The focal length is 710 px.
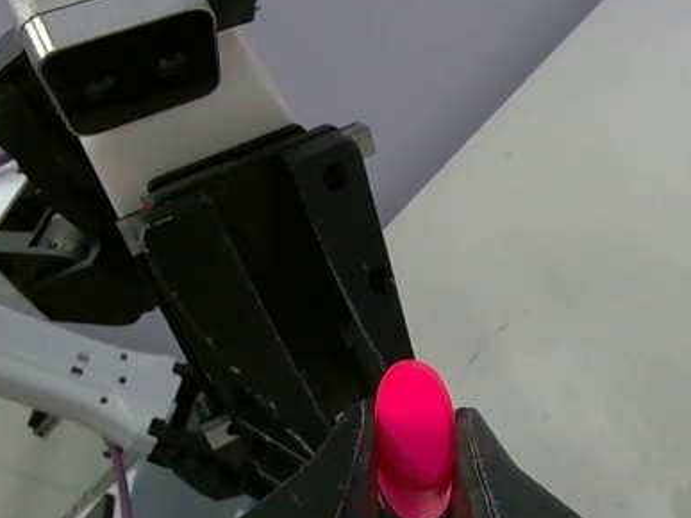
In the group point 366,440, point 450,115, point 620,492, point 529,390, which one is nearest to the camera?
point 366,440

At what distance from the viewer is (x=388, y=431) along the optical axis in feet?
0.421

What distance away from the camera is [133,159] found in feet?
0.677

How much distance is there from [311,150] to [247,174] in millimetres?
20

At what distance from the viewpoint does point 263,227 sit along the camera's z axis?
211 millimetres

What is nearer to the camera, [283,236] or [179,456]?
[283,236]

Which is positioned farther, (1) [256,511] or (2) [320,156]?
(2) [320,156]

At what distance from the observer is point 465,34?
0.713 m

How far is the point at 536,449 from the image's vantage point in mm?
425

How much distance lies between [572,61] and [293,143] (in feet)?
1.705

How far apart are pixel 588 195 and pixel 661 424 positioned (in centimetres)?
20.9

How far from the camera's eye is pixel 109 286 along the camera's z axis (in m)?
0.312

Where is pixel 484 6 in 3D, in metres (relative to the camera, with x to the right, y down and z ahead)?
(0.139, -0.250, 0.700)

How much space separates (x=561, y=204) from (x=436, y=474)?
1.475 feet

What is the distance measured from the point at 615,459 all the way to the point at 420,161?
0.465 m

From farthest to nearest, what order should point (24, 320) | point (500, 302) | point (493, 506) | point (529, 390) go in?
point (500, 302), point (24, 320), point (529, 390), point (493, 506)

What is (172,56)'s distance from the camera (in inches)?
7.14

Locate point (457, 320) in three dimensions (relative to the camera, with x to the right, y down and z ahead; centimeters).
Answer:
(9.2, 5.0, 56.6)

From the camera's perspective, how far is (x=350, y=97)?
2.410 feet

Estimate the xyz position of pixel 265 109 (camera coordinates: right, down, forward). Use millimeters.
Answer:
(-23, -43, 213)

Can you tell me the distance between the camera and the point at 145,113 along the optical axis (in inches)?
7.82

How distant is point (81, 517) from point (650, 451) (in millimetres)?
853

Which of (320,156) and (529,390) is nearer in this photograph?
(320,156)
